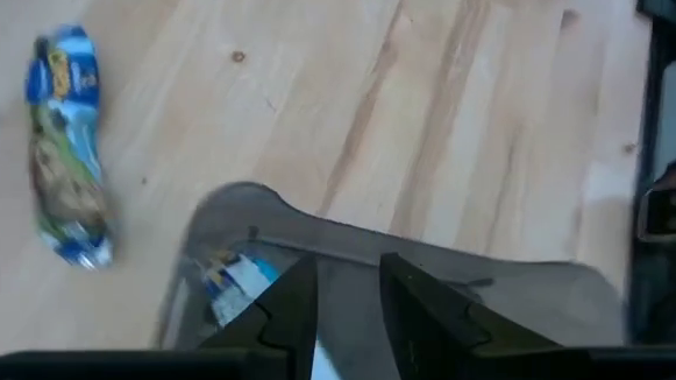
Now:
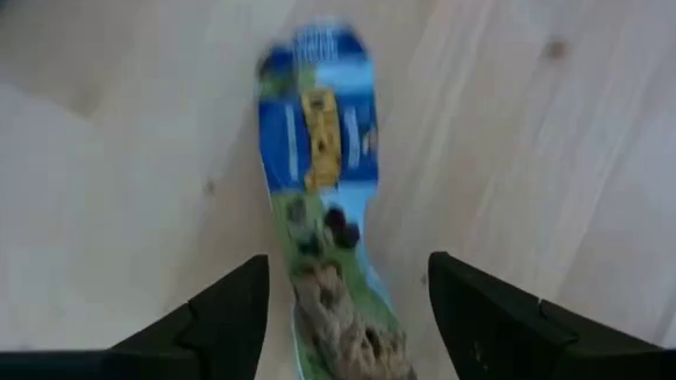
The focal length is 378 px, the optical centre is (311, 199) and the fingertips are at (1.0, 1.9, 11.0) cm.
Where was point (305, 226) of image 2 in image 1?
[37, 117]
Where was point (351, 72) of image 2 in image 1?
[77, 45]
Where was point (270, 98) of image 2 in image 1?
[34, 58]
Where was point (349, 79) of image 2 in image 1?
[76, 48]
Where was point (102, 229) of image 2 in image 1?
out of view
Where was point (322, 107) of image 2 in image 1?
[58, 60]
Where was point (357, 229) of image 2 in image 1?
[67, 120]
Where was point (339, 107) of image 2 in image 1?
[68, 61]
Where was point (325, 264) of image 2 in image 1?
[45, 138]
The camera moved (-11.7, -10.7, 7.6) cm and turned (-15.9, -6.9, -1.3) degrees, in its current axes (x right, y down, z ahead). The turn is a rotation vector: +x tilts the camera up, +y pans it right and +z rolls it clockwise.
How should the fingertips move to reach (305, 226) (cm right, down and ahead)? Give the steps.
Match in image 1: (37, 117)
Lens distortion: small
Without the rotation = (37, 117) rotated by (15.9, 6.9, 1.3) degrees = (81, 3)
Disparity in x = 81 − 305 = -224 px
Pixels from centre = 81 − 311 = -230 px
Depth = (focal length × move right − pixels from centre × move ahead) / disparity = (378 × (-11.7) − (-230) × 7.6) / (-224) = (-4422.6 − (-1748)) / (-224) = -2674.6 / (-224) = 11.9 cm
Right of the camera = (x − centre x) × depth / focal length = (305 − 311) × 11.9 / 378 = -0.2 cm
Down from the camera = (y − centre y) × depth / focal length = (226 − 199) × 11.9 / 378 = 0.8 cm
From the fingertips = (right, down, depth) − fingertips = (-0.2, 0.8, 11.9) − (1.0, 1.9, 11.0) = (-1.2, -1.1, 0.9) cm
Between the fingers? maybe
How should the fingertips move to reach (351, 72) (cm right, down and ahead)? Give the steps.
Match in image 1: (77, 45)
Lens distortion: small
Without the rotation = (77, 45) rotated by (15.9, 6.9, 1.3) degrees = (108, -85)
Disparity in x = 108 − 351 = -243 px
Pixels from centre = 108 − 311 = -203 px
Depth = (focal length × move right − pixels from centre × move ahead) / disparity = (378 × (-11.7) − (-203) × 7.6) / (-243) = (-4422.6 − (-1542.8)) / (-243) = -2879.8 / (-243) = 11.9 cm
Right of the camera = (x − centre x) × depth / focal length = (351 − 311) × 11.9 / 378 = 1.3 cm
Down from the camera = (y − centre y) × depth / focal length = (72 − 199) × 11.9 / 378 = -4.0 cm
From the fingertips = (right, down, depth) − fingertips = (1.3, -4.0, 11.9) − (1.0, 1.9, 11.0) = (0.3, -5.9, 0.9) cm
Between the fingers? no
